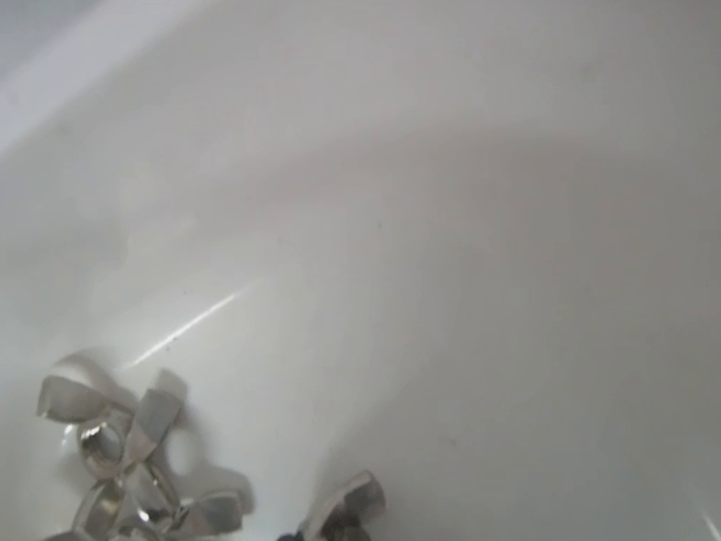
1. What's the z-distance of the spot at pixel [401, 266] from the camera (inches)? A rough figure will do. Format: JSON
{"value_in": 4}
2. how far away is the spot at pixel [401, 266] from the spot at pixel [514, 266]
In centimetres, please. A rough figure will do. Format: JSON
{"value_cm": 2}
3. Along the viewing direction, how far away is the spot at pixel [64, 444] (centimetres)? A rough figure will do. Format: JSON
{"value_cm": 10}
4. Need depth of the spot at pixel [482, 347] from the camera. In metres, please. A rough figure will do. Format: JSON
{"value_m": 0.10}
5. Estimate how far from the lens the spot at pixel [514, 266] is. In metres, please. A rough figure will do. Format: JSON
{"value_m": 0.10}
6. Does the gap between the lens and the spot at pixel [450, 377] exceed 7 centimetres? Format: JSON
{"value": true}
